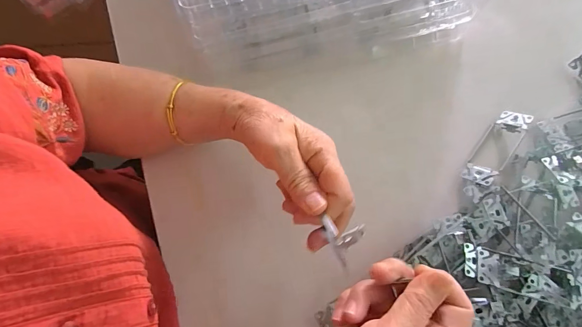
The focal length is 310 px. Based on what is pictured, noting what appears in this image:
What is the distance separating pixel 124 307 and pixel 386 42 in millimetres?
384

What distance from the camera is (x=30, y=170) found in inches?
8.82

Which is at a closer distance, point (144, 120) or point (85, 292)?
point (85, 292)

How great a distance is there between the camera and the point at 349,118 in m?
0.381

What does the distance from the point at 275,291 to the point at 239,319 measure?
47 millimetres

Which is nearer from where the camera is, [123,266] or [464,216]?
[123,266]

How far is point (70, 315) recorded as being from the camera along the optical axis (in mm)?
200

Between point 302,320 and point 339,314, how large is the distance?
0.097 metres

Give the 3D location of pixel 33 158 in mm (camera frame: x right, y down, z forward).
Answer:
(-187, -3, 227)

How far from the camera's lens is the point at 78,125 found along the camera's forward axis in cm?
30.1

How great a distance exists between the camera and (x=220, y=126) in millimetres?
298

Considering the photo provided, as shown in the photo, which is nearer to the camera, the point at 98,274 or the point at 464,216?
the point at 98,274

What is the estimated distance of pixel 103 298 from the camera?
0.709 feet

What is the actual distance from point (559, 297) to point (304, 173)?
0.915 feet

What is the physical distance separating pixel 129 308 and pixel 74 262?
5.3 cm

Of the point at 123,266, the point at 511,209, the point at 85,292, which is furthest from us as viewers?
the point at 511,209

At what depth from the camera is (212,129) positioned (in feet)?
0.996

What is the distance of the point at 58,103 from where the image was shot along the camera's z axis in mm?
286

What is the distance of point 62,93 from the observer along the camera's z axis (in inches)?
11.41

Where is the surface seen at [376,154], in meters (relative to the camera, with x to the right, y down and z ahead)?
(0.103, -0.011, 0.375)

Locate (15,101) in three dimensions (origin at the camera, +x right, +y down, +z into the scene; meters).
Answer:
(-0.212, -0.048, 0.239)

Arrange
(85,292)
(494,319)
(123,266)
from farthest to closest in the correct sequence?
(494,319)
(123,266)
(85,292)

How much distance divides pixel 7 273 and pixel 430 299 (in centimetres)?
27.3
